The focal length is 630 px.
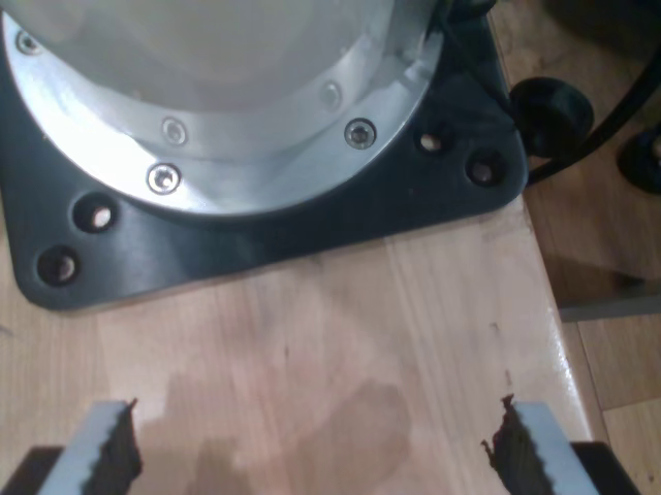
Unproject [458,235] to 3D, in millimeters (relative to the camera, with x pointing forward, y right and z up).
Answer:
(180, 36, 5)

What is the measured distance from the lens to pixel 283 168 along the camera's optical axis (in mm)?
167

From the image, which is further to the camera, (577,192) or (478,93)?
(577,192)

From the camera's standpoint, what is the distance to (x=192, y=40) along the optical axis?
10.9 centimetres

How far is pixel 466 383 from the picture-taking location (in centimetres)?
17.4

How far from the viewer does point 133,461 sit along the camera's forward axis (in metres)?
0.14

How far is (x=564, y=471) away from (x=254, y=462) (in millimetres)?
87

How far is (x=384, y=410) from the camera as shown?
0.568 feet

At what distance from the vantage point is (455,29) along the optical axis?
18.4 cm

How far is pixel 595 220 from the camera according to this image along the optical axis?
896mm

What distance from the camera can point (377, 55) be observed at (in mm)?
162

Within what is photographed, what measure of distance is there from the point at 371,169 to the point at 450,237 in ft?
0.10

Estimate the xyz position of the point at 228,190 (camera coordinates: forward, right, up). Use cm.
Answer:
(16.6, -2.7, 1.6)

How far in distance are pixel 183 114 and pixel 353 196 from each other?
0.171 feet

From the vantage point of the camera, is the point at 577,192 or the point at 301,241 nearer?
the point at 301,241

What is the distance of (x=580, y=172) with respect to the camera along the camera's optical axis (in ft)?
2.96

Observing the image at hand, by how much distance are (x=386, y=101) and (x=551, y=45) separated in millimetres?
884

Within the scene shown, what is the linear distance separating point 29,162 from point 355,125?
0.09 meters

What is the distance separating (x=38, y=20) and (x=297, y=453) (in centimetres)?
12.1

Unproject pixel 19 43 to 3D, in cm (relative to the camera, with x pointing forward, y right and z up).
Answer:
(17.0, -8.4, 5.6)

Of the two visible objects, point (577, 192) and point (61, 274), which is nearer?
point (61, 274)
